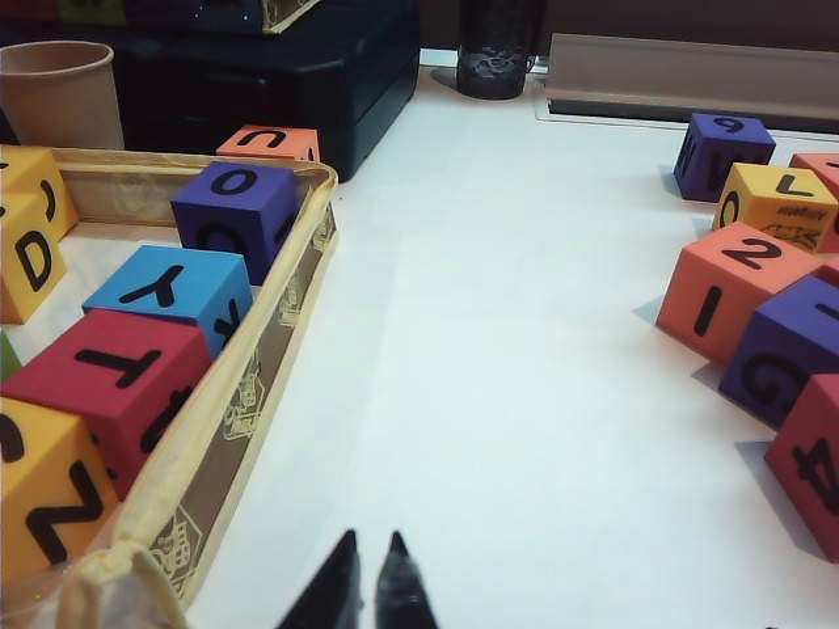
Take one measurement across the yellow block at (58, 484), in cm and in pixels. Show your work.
True size ≈ 5.1 cm
Opposite edges: (58, 412), (58, 562)
Apparent size = 562 - 412 = 150 px
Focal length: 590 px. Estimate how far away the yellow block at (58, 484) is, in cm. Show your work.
Depth = focal length * true size / apparent size = 590 * 5.1 / 150 = 20.1 cm
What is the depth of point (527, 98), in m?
0.632
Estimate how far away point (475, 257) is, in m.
0.383
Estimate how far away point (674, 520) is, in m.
0.236
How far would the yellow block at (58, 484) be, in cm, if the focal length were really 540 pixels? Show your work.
Depth = focal length * true size / apparent size = 540 * 5.1 / 150 = 18.4 cm
